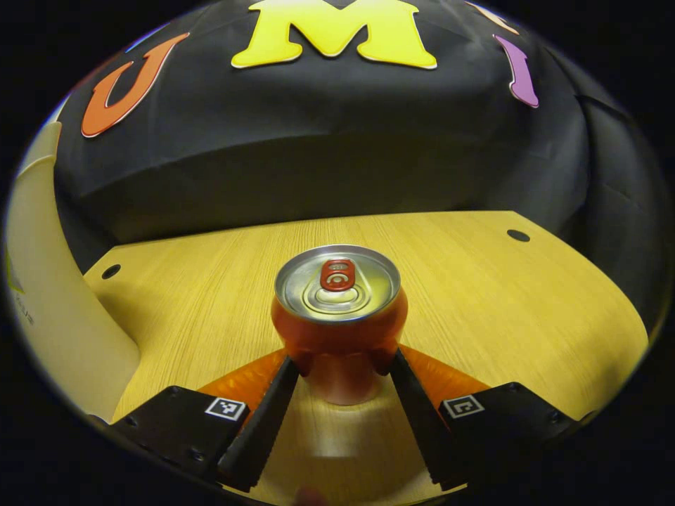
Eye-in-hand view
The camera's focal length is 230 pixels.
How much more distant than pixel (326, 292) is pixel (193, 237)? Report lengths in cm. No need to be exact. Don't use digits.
Thirty centimetres.

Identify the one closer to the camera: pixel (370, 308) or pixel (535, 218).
Pixel (370, 308).

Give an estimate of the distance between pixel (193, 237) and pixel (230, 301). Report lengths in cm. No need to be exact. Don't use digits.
Twenty-four centimetres.

